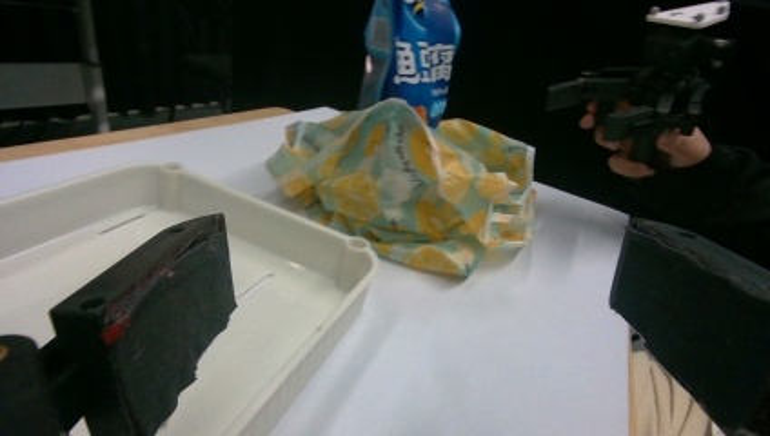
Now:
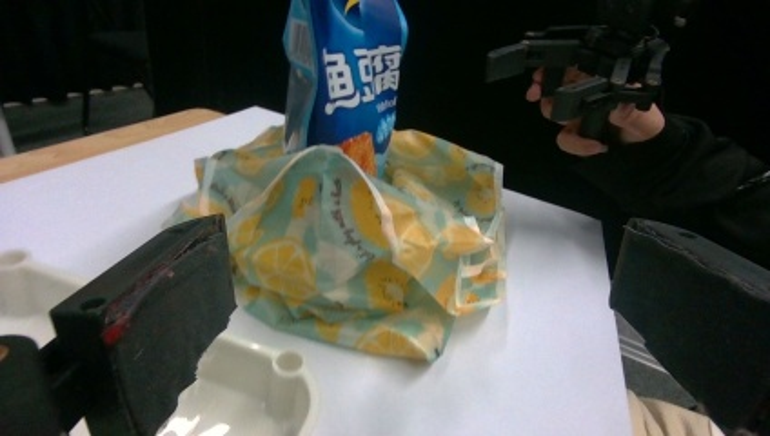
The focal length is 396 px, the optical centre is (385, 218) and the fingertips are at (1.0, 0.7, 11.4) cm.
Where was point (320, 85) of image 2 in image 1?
[391, 62]
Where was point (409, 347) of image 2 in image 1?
[445, 261]
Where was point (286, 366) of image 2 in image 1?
[355, 244]
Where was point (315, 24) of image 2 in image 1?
[392, 18]
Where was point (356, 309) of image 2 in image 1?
[406, 232]
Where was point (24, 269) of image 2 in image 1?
[180, 174]
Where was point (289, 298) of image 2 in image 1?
[355, 221]
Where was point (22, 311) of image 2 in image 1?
[172, 208]
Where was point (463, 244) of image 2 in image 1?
[493, 183]
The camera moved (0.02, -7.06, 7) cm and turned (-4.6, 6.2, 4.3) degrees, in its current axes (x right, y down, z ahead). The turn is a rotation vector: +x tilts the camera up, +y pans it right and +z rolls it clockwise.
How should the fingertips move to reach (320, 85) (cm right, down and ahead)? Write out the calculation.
Match in image 1: (391, 62)
Lens distortion: small
With the camera's turn undone = (391, 62) rotated by (4.6, -6.2, -4.3) degrees = (334, 25)
Shift in y = 25 - 85 = -60 px
Pixels from centre = 25 - 218 = -193 px
Depth = (focal length * move down - pixels from centre * move ahead) / shift = (396 * (-7.06) - (-193) * 7) / (-60) = (-2795.76 - (-1351)) / (-60) = -1444.76 / (-60) = 24.1 cm
Right of the camera = (x - centre x) * depth / focal length = (320 - 385) * 24.1 / 396 = -4.0 cm
Down from the camera = (y - centre y) * depth / focal length = (85 - 218) * 24.1 / 396 = -8.1 cm
From the fingertips = (right, down, depth) - fingertips = (-4.0, -8.1, 24.1) - (1.0, 0.7, 11.4) = (-5.0, -8.8, 12.7) cm
Would the fingertips close on that exact spot? no
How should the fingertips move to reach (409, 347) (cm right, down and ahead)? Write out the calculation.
Match in image 1: (445, 261)
Lens distortion: small
With the camera's turn undone = (445, 261) rotated by (4.6, -6.2, -4.3) degrees = (403, 226)
Shift in y = 226 - 347 = -121 px
Pixels from centre = 226 - 218 = 8 px
Depth = (focal length * move down - pixels from centre * move ahead) / shift = (396 * (-7.06) - 8 * 7) / (-121) = (-2795.76 - 56) / (-121) = -2851.76 / (-121) = 23.6 cm
Right of the camera = (x - centre x) * depth / focal length = (409 - 385) * 23.6 / 396 = 1.4 cm
Down from the camera = (y - centre y) * depth / focal length = (347 - 218) * 23.6 / 396 = 7.7 cm
From the fingertips = (right, down, depth) - fingertips = (1.4, 7.7, 23.6) - (1.0, 0.7, 11.4) = (0.4, 7.0, 12.2) cm
Would the fingertips close on that exact spot? no
